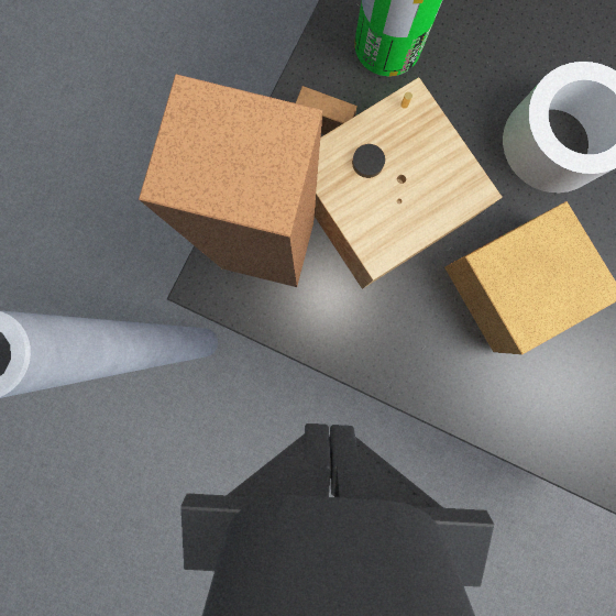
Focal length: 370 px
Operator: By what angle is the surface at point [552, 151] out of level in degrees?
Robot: 1°
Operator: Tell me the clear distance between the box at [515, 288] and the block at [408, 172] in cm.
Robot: 2.7 centimeters
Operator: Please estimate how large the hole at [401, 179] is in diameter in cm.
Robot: 0.9 centimeters
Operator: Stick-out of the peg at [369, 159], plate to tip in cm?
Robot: 0.7 centimeters
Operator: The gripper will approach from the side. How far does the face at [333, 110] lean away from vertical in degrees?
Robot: 90°
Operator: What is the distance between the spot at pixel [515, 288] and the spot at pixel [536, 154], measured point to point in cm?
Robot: 14.1 centimeters
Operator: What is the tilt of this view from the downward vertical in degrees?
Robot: 4°
